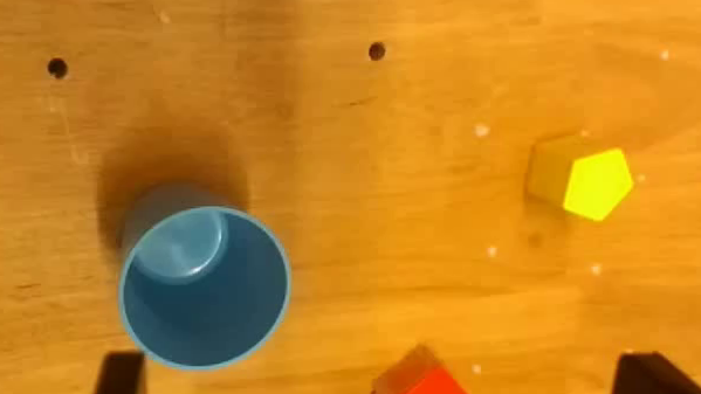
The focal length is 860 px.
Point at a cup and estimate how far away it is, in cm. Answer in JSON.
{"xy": [205, 274], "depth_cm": 48.0}
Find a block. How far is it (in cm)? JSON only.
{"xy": [579, 168], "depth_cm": 46.9}
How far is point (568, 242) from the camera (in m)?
0.52
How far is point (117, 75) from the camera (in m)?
0.43
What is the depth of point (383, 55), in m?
0.46
